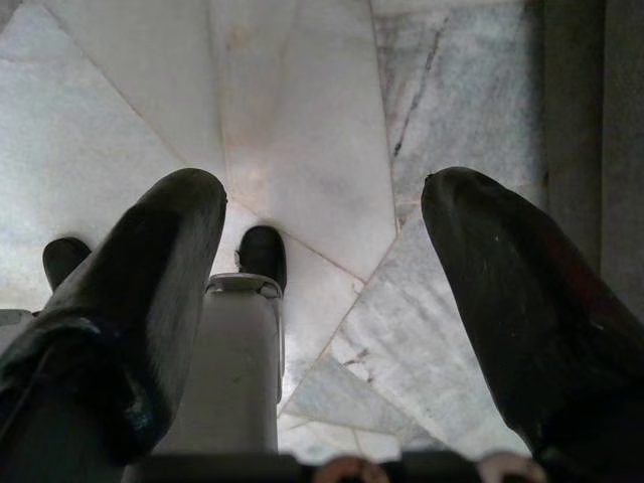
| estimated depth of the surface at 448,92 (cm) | 62.7 |
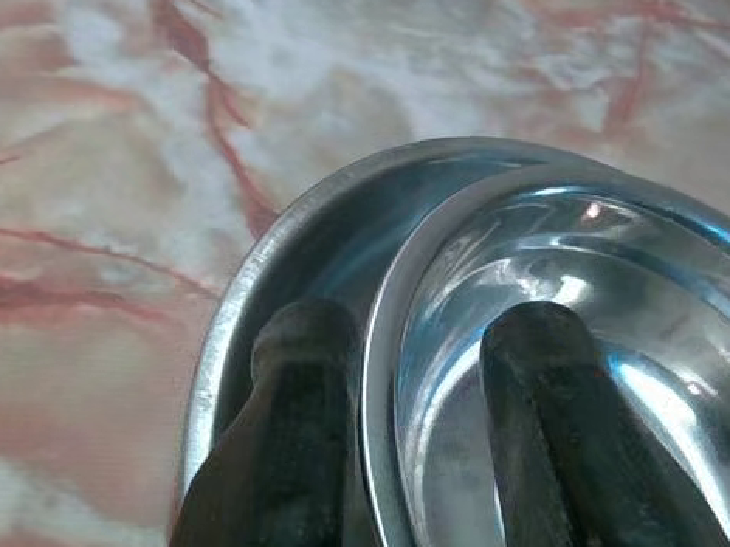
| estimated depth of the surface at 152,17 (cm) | 22.4 |
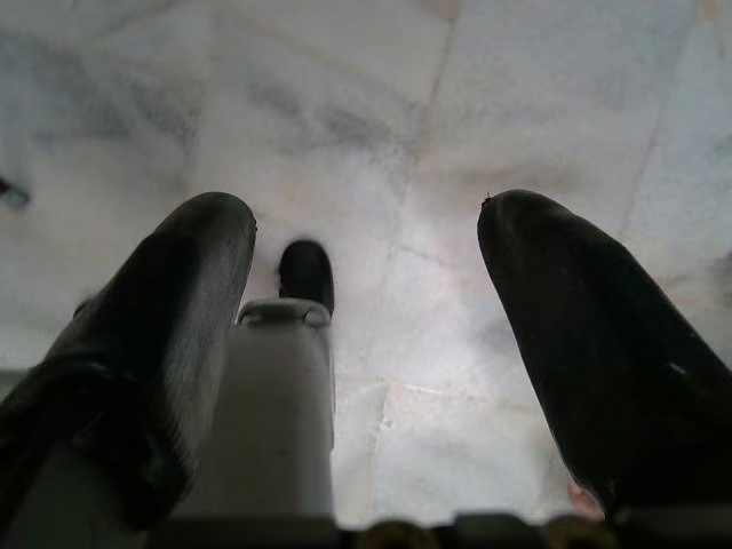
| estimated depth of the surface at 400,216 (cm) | 62.3 |
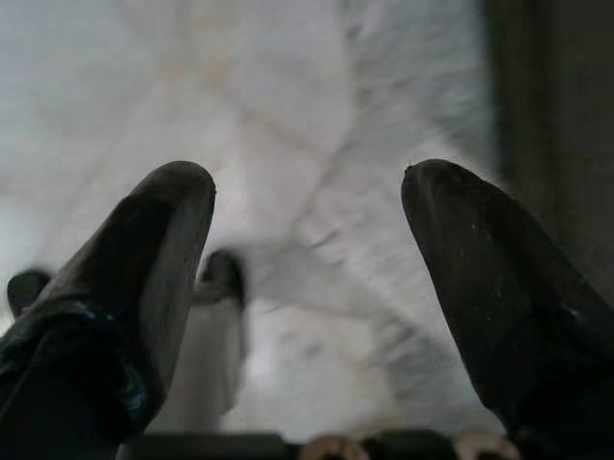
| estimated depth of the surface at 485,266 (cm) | 6.7 |
